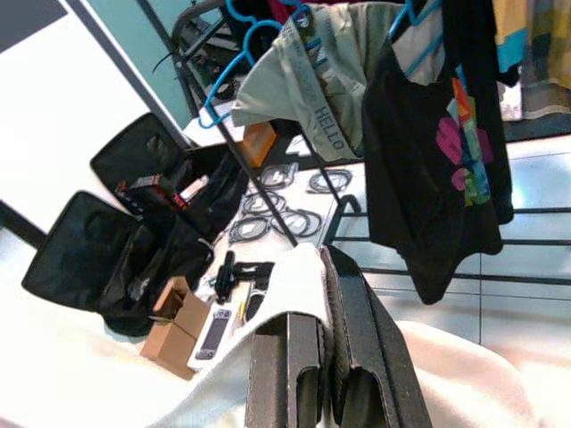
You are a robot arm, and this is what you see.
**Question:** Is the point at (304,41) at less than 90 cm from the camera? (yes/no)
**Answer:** yes

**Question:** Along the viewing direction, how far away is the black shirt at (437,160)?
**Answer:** The estimated depth of the black shirt at (437,160) from the camera is 60.2 cm.

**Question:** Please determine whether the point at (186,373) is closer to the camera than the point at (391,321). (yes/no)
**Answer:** no

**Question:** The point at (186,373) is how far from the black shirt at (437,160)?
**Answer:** The segment joining the black shirt at (437,160) and the point at (186,373) has a length of 101.8 cm.

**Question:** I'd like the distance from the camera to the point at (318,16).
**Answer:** Along the camera's viewing axis, the point at (318,16) is 55.0 cm out.

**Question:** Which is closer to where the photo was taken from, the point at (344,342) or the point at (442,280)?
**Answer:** In this photo, of the point at (344,342) and the point at (442,280), the one closer to the camera is the point at (344,342).

